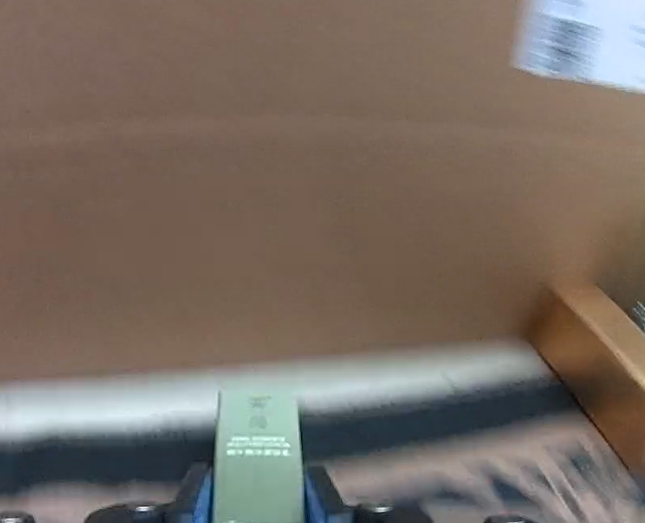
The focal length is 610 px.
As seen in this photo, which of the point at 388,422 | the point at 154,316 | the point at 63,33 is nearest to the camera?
the point at 63,33

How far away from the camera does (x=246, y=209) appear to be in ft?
0.552

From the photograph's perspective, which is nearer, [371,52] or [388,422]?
[371,52]

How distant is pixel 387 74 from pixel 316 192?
4.0cm

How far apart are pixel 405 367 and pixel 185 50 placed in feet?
0.463

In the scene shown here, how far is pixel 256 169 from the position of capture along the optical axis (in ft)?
0.532

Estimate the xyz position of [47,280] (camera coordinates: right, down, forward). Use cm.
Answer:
(-7.8, 0.4, 15.9)

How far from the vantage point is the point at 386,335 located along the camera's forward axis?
21.6 centimetres

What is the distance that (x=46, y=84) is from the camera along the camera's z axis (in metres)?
0.130

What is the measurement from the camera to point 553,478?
0.614 feet

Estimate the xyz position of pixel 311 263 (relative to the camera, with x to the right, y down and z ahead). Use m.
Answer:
(-0.003, 0.000, 0.186)

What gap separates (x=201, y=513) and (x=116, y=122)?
95 mm

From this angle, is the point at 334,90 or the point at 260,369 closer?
the point at 334,90

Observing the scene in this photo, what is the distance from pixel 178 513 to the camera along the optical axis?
10.0 centimetres

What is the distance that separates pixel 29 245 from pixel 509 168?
0.485ft

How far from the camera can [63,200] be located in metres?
0.148

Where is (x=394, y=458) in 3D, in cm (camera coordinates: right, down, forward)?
(2.4, 6.3, 18.6)

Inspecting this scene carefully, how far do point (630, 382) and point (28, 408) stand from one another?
20.8 centimetres

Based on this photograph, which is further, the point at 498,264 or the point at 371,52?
the point at 498,264

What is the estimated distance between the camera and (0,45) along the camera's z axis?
120mm

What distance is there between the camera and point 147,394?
0.625 feet

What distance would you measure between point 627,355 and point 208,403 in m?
0.152

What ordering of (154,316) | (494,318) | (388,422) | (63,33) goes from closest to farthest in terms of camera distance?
(63,33)
(154,316)
(388,422)
(494,318)
